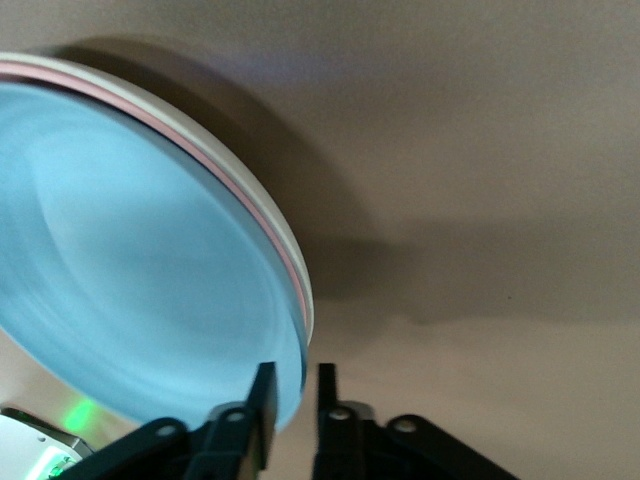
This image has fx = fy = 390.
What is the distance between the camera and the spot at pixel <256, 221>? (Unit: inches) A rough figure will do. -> ~5 in
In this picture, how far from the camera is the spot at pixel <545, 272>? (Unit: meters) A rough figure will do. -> ~0.15 m
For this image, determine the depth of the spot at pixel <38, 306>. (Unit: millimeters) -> ~226 mm
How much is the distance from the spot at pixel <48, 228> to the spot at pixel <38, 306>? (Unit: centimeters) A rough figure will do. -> ~6 cm
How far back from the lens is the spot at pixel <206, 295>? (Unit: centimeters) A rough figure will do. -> ~19 cm
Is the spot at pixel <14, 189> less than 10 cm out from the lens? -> no
